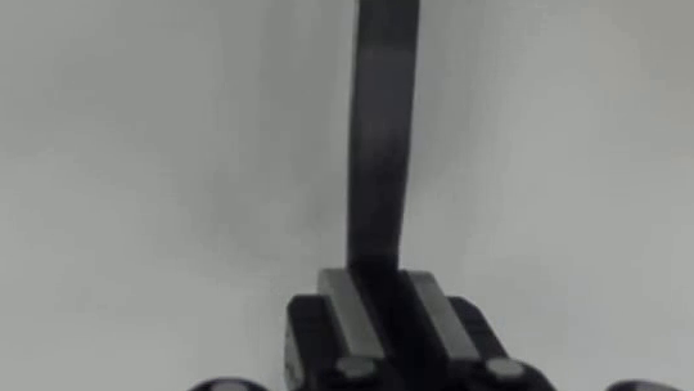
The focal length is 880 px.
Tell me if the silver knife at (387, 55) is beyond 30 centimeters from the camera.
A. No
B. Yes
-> A.
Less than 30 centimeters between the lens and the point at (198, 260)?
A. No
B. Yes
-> B.
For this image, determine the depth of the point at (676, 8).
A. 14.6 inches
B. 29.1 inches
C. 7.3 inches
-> C.
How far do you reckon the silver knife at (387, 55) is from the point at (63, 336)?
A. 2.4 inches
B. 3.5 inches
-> B.
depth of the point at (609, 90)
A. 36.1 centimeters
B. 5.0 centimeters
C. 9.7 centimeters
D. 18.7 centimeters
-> D.
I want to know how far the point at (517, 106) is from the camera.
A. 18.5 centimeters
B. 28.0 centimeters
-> A.
